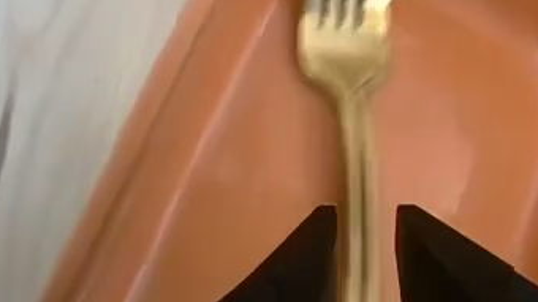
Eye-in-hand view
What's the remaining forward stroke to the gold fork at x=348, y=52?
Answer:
0.051m in the pointing direction.
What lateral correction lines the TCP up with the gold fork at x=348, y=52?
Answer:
0.001m left, more or less.
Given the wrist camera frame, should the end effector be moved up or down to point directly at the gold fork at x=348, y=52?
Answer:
In the picture, up.
